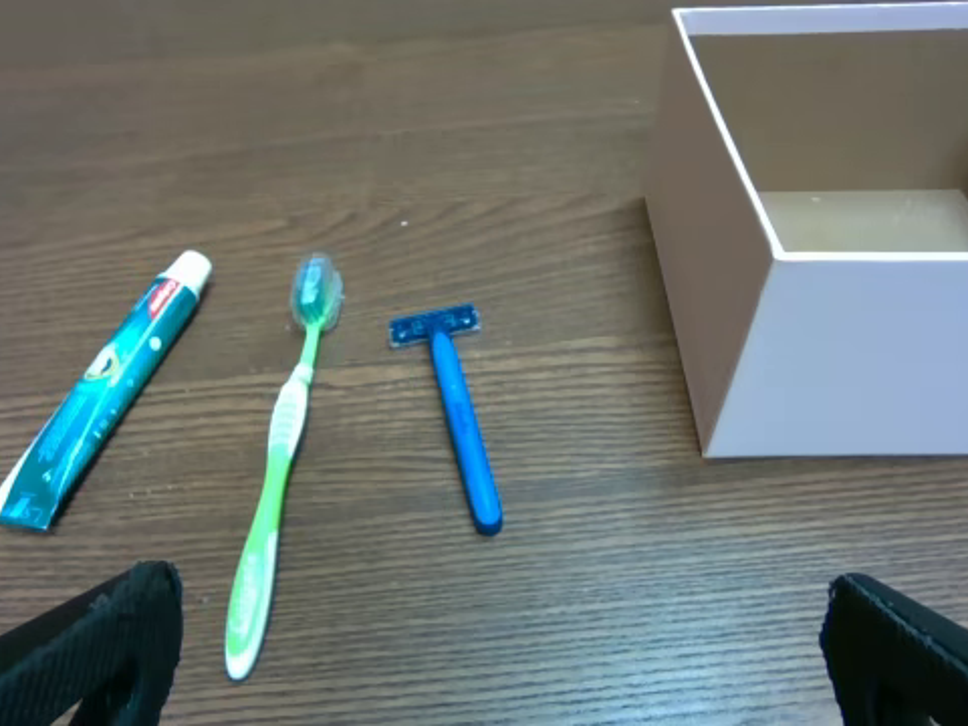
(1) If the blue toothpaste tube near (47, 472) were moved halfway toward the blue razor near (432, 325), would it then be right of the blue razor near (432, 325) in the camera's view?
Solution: no
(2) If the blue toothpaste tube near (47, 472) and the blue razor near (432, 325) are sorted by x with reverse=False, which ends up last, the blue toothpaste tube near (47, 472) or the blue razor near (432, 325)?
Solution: the blue razor
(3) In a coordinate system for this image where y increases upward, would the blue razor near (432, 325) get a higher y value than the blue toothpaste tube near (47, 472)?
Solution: yes
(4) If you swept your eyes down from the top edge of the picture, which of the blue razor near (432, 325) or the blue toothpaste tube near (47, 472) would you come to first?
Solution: the blue razor
